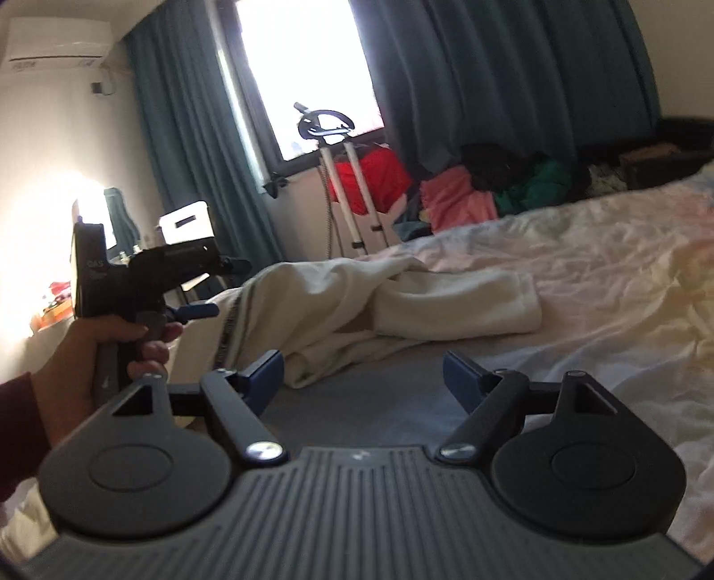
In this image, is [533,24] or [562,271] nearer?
[562,271]

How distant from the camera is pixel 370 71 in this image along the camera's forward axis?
1.392 meters

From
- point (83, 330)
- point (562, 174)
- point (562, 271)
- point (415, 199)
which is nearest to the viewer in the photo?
point (83, 330)

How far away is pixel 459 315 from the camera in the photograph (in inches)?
14.04

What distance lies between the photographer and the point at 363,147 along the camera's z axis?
1.326 m

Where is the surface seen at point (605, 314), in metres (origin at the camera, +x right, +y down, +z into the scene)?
(0.289, 0.043, 0.318)

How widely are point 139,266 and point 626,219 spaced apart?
743 mm

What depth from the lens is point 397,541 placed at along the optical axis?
0.037 m

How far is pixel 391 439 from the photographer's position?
0.272 meters

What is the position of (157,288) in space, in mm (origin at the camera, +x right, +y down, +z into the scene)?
(-180, 9, 250)

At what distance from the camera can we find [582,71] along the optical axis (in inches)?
45.46

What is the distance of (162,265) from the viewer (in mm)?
244

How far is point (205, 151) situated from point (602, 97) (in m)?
2.259

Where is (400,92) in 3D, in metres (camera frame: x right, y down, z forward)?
(0.175, -0.898, 1.418)

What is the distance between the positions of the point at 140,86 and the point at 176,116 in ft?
1.496

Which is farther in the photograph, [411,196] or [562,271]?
[411,196]

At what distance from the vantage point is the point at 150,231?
1.781 m

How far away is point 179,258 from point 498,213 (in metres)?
1.131

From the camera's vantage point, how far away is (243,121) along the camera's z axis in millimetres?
1705

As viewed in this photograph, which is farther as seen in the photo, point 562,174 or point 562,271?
point 562,174

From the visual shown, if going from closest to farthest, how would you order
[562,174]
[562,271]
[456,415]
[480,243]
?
[456,415] → [562,271] → [480,243] → [562,174]

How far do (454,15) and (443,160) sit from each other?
2.550ft

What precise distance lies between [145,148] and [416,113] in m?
1.764
